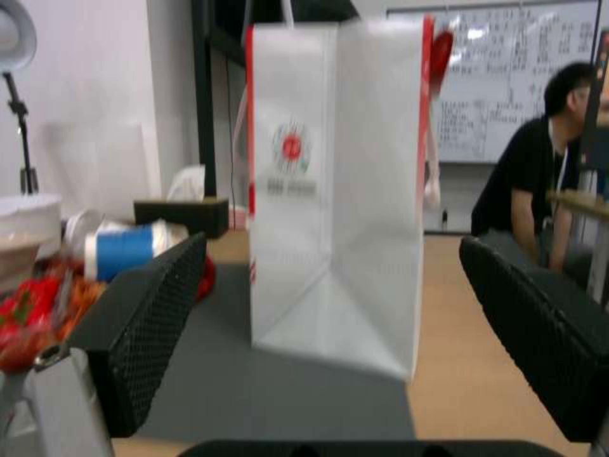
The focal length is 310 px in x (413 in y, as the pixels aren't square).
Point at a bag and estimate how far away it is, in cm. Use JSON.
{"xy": [339, 92], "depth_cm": 31.1}
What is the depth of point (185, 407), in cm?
28.6
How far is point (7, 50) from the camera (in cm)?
60.0
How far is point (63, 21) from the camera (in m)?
0.83
